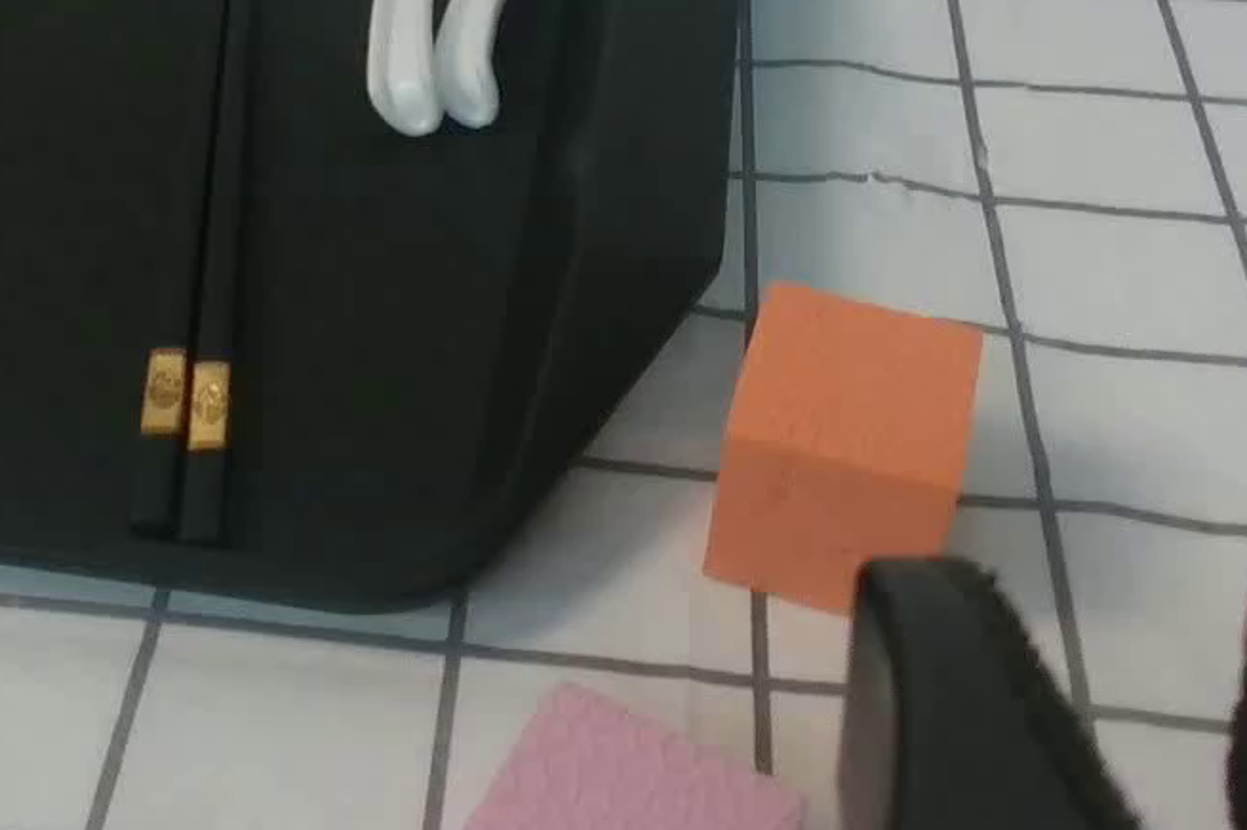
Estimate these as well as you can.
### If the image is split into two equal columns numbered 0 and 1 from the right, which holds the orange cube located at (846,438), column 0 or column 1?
Column 0.

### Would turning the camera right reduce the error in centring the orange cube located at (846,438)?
Yes.

